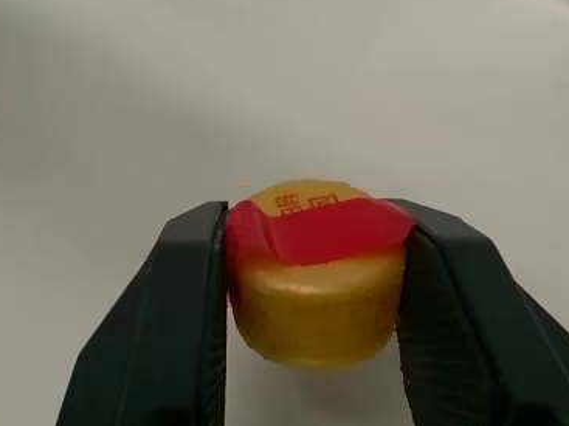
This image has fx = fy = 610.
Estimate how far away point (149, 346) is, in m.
0.07
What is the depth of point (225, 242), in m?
0.09
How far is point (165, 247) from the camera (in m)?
0.08
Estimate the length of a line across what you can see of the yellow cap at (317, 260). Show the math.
Actual size ≈ 2.8 cm
Opposite edges: (311, 366), (322, 181)
Apparent size = √((322 − 311)² + (366 − 181)²) = 185 px
